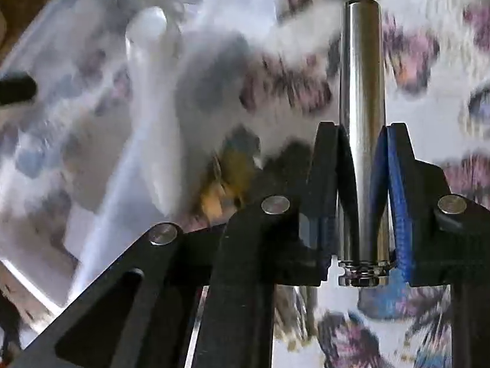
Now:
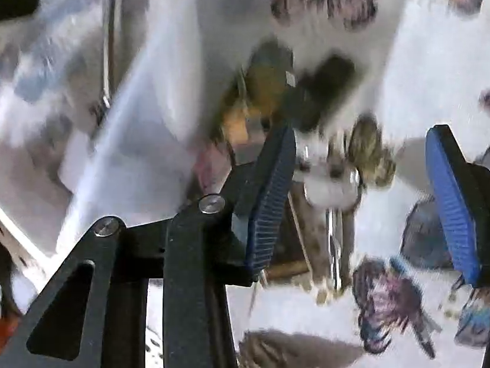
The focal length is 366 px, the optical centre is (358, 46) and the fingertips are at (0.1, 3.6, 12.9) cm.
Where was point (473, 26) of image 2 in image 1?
[420, 105]
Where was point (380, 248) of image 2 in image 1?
[339, 303]
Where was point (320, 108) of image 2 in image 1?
[283, 187]
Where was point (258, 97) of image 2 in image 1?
[230, 179]
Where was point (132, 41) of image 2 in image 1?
[120, 126]
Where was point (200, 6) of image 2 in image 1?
[178, 96]
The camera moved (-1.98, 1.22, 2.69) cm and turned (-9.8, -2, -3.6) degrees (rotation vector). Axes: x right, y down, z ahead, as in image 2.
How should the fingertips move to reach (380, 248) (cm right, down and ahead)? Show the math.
Same point in image 1: (339, 303)
Lens distortion: too large to triangulate
Depth ≈ 13.8 cm
Right of the camera ≈ 1.0 cm
Down from the camera ≈ 8.6 cm
From the fingertips = (right, down, depth) - fingertips = (1.0, 8.6, 13.8) - (0.1, 3.6, 12.9) = (0.9, 5.0, 0.9) cm
Between the fingers? no
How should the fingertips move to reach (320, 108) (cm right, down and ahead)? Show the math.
Same point in image 1: (283, 187)
Lens distortion: too large to triangulate
Depth ≈ 17.5 cm
Right of the camera = (x - centre x) × depth / focal length = (320 - 358) × 17.5 / 366 = -1.8 cm
Down from the camera = (y - centre y) × depth / focal length = (108 - 46) × 17.5 / 366 = 3.0 cm
From the fingertips = (right, down, depth) - fingertips = (-1.8, 3.0, 17.5) - (0.1, 3.6, 12.9) = (-1.9, -0.6, 4.6) cm
Between the fingers? no
